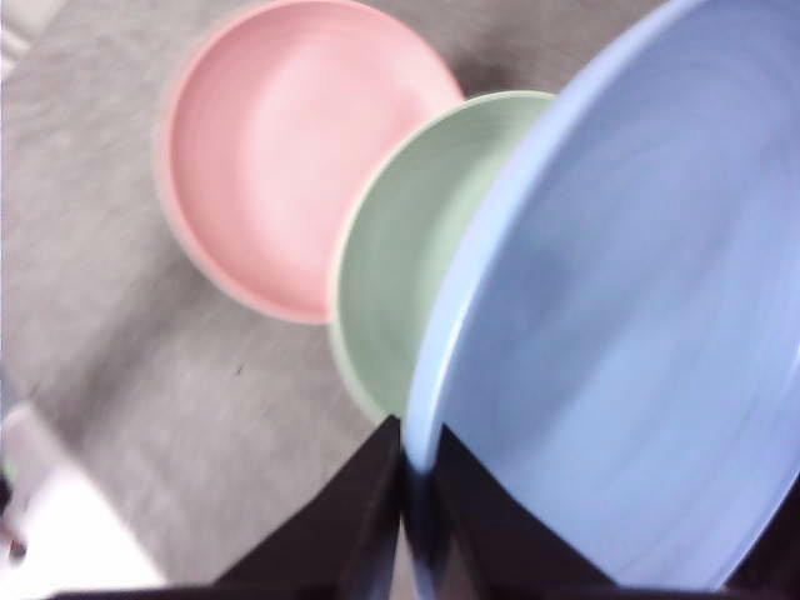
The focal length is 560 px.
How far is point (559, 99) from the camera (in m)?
0.111
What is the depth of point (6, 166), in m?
0.589
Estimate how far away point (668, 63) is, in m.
0.143
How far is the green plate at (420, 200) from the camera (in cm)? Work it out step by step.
Real size ≈ 15.1 cm
Edge pixels: (346, 381), (481, 97)
Size in pixels = √((481 − 346)² + (381 − 97)²) = 314 px
Depth = focal length × real size / size in pixels = 560 × 15.1 / 314 = 26.9 cm
